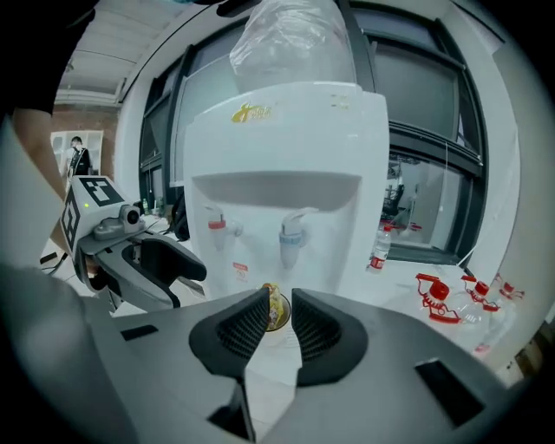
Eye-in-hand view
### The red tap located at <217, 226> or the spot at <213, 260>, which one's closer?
the red tap located at <217, 226>

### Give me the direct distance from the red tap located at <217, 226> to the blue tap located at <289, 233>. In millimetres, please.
107 mm

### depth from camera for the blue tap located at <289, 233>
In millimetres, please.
141 mm

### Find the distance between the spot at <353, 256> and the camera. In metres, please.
0.153 m

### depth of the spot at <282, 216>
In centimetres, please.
19.9 cm

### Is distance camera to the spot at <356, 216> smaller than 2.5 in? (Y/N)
N

